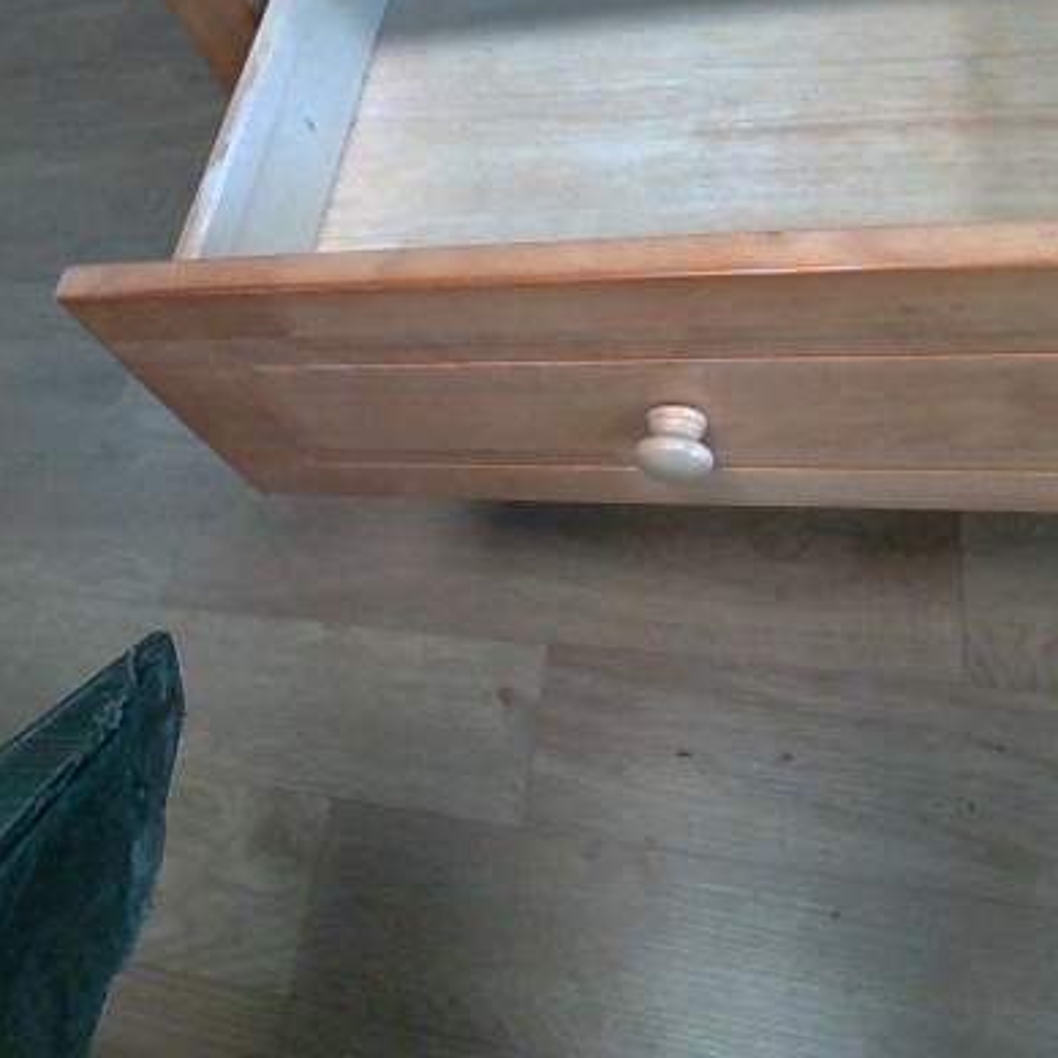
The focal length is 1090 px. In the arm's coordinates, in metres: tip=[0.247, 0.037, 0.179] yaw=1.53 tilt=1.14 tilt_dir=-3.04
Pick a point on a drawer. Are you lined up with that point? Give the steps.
Drawer: pixel (732, 409)
Where the gripper would land if it went straight down: (828, 1050)
Gap right in the picture ≈ 0.006 m, after correcting for the viewing angle (in raw pixels, the point is left of the landing spot)
Gap up in the picture ≈ 0.151 m
Picture right, in the arm's axes = (cos(yaw), sin(yaw)) = (cos(1.53), sin(1.53)) = (0.041, 0.999)
Picture up, in the arm's axes = (-sin(yaw), cos(yaw)) = (-0.999, 0.041)
Move = gap right × picture right + gap up × picture up = 0.006 × (0.041, 0.999) + 0.151 × (-0.999, 0.041) = (-0.151, 0.012) m
Target = tip + move = (0.247, 0.037) + (-0.151, 0.012) = (0.096, 0.049) m
Distance to move = √((-0.151)² + 0.012²) = 0.151 m
Lined up (within 0.02 m)? 0.151 ≥ 0.02, so no
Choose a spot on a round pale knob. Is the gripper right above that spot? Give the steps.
Round pale knob: pixel (675, 447)
Where the gripper would land if it went straight down: (828, 1050)
Gap right in the picture ≈ -0.013 m
Gap up in the picture ≈ 0.138 m
Picture right, in the arm's axes = (cos(yaw), sin(yaw)) = (cos(1.53), sin(1.53)) = (0.041, 0.999)
Picture up, in the arm's axes = (-sin(yaw), cos(yaw)) = (-0.999, 0.041)
Move = gap right × picture right + gap up × picture up = -0.013 × (0.041, 0.999) + 0.138 × (-0.999, 0.041) = (-0.138, -0.007) m
Target = tip + move = (0.247, 0.037) + (-0.138, -0.007) = (0.109, 0.030) m
Distance to move = √((-0.138)² + (-0.007)²) = 0.138 m
Lined up (within 0.02 m)? 0.138 ≥ 0.02, so no
